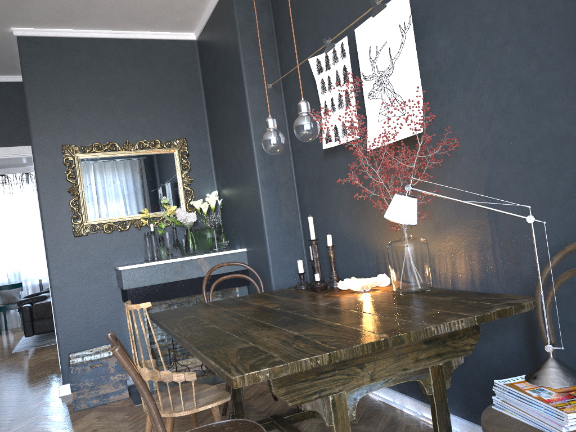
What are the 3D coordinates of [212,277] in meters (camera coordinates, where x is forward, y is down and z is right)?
(3.98, 0.42, -0.60)

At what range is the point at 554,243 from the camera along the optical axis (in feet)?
5.88

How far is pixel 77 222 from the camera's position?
413cm

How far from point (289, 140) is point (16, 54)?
9.11ft

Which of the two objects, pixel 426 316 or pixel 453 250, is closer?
pixel 426 316

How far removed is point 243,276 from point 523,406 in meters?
2.04

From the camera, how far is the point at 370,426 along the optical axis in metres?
2.60

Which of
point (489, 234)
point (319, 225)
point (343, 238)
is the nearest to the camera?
point (489, 234)

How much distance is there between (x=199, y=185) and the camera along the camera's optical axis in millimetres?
4588

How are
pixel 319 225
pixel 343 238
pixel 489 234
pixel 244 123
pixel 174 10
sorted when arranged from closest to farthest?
pixel 489 234
pixel 343 238
pixel 319 225
pixel 244 123
pixel 174 10

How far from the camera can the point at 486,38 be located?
1.96 meters

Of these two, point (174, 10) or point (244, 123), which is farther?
point (174, 10)

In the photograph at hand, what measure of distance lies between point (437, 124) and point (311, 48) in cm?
133

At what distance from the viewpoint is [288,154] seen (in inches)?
147

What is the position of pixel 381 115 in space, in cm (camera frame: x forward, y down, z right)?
(250, -55, 47)

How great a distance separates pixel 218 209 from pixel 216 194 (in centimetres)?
15

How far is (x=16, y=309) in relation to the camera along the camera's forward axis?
8.38 metres

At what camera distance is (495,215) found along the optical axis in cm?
203

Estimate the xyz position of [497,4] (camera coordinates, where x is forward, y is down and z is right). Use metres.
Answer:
(1.89, -0.83, 0.80)

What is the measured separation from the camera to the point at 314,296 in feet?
8.25

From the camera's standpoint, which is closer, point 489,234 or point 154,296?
point 489,234

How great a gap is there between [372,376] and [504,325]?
76 centimetres

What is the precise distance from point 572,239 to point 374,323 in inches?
29.7
